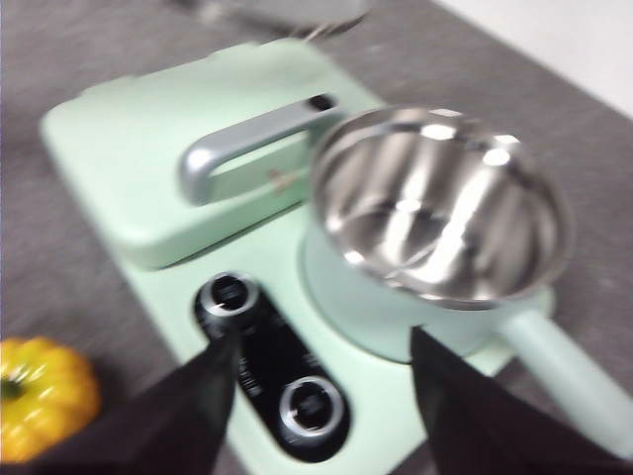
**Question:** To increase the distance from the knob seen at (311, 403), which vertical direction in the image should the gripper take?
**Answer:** up

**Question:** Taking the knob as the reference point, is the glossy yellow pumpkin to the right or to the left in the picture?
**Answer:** left

